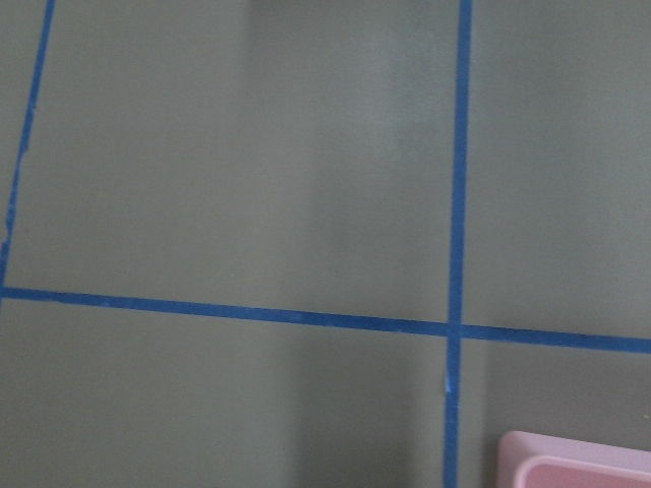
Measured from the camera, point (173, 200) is 41 centimetres away.
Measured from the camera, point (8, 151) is 45 centimetres away.
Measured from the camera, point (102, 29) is 45 centimetres away.
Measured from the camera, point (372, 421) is 35 centimetres away.
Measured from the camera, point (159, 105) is 43 centimetres away.
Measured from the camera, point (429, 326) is 35 centimetres away.
